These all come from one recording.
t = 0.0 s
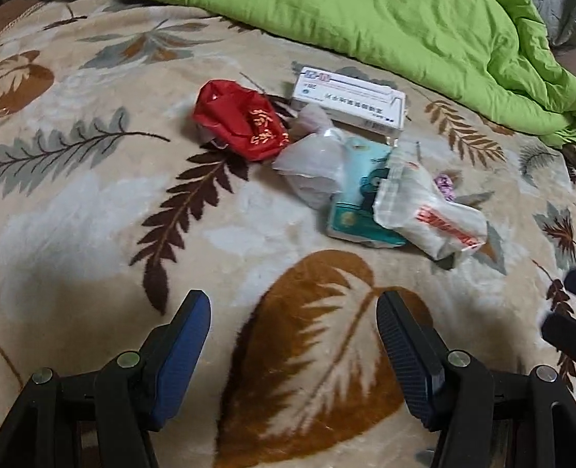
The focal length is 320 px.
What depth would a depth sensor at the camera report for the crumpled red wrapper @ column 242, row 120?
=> ~22.5 centimetres
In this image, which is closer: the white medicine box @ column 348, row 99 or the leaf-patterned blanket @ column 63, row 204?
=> the leaf-patterned blanket
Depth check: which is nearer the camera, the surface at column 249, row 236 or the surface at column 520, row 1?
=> the surface at column 249, row 236
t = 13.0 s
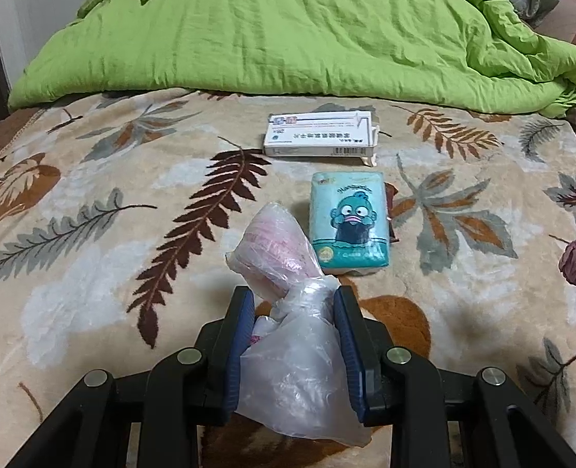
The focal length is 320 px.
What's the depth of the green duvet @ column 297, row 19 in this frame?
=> ~45.1 centimetres
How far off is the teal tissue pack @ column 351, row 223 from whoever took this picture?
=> ~21.9 centimetres
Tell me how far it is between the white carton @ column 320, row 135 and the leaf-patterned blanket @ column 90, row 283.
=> ~25.2 centimetres
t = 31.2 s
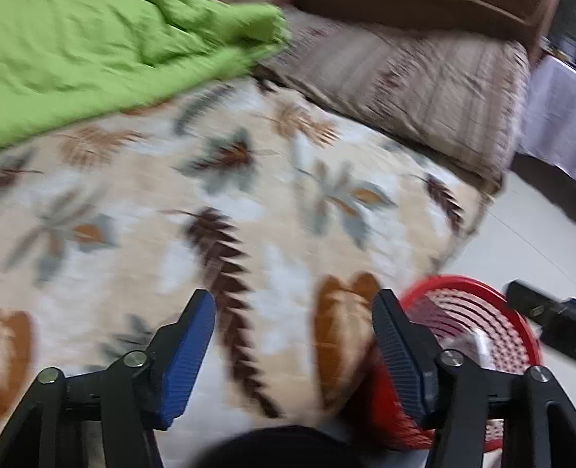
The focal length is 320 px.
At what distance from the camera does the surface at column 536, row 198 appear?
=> ~142.1 centimetres
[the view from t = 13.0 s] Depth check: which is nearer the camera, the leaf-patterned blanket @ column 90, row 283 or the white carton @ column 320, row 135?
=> the leaf-patterned blanket
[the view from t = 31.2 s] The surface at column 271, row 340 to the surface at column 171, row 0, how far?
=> ~73.2 centimetres
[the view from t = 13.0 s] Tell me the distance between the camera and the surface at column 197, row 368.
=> ~7.7 centimetres
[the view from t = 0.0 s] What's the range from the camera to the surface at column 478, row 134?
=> ~39.3 centimetres
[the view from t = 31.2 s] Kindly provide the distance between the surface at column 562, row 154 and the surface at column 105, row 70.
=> ~206.7 centimetres
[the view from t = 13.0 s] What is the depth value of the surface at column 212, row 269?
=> ~22.3 centimetres
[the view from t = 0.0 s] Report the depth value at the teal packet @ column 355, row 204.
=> ~21.2 centimetres
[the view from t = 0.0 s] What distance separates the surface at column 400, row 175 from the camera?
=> ~20.2 centimetres
